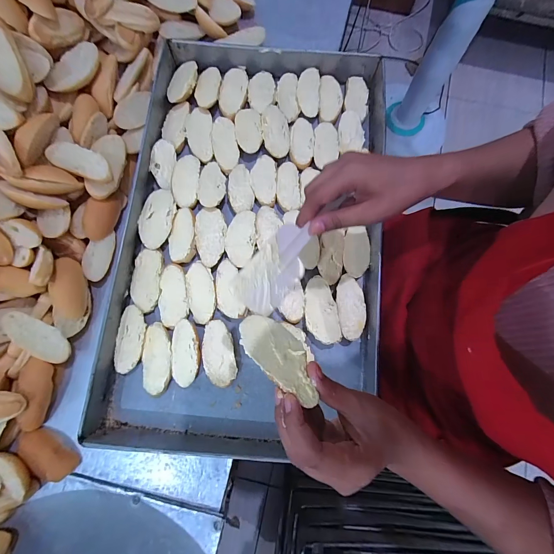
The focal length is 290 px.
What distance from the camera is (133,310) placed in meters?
0.413

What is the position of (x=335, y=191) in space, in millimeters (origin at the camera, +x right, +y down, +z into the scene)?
(56, -81, 275)

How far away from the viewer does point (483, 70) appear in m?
1.211

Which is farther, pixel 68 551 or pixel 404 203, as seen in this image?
pixel 68 551

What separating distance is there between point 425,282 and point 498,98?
138.5 cm

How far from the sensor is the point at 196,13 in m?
0.530

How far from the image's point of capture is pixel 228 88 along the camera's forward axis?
0.500 m

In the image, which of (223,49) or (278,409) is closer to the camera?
(278,409)

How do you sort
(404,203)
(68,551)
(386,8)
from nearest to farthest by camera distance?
(404,203)
(68,551)
(386,8)

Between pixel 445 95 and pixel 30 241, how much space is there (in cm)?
153.2

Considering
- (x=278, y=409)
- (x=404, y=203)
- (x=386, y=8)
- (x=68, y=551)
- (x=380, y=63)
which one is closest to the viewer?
(x=278, y=409)

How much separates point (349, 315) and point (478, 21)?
3.059 ft

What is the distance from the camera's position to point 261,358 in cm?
23.9

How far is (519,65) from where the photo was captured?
122.4 cm

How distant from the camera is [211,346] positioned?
406 mm

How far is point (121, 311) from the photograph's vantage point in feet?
1.335

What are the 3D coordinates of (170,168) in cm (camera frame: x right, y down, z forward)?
(-17.0, -17.4, 46.4)

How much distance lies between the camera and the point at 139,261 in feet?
1.408

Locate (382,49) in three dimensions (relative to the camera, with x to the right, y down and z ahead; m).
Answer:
(0.474, -1.020, 1.302)

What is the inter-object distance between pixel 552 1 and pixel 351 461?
1.704 meters

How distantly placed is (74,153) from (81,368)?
0.304 meters

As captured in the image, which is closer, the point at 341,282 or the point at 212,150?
the point at 341,282

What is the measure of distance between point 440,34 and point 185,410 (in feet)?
3.780
